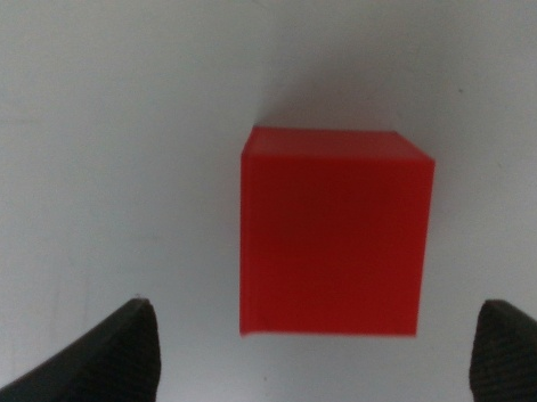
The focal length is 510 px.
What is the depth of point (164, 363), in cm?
19.9
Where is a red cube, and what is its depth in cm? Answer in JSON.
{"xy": [334, 232], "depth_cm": 13.8}
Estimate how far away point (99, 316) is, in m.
0.192
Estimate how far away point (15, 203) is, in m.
0.178
